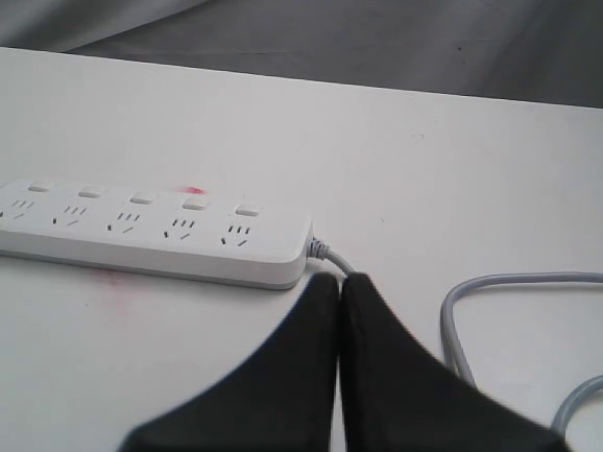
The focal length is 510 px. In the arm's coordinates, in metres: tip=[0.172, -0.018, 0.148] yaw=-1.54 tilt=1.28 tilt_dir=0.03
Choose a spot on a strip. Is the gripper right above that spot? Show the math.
Strip: pixel (158, 231)
Spot straight below the gripper: below the picture
Offset right in the picture ≈ -0.126 m
Offset up in the picture ≈ 0.212 m
Picture right, in the arm's axes = (cos(yaw), sin(yaw)) = (cos(-1.54), sin(-1.54)) = (0.031, -1.000)
Picture up, in the arm's axes = (-sin(yaw), cos(yaw)) = (1.000, 0.031)
Move = offset right × picture right + offset up × picture up = -0.126 × (0.031, -1.000) + 0.212 × (1.000, 0.031) = (0.208, 0.133) m
Goal = tip + move = (0.172, -0.018) + (0.208, 0.133) = (0.380, 0.115) m
Distance to move = √(0.208² + 0.133²) = 0.247 m
Lined up (within 0.02 m)? 0.247 ≥ 0.02, so no
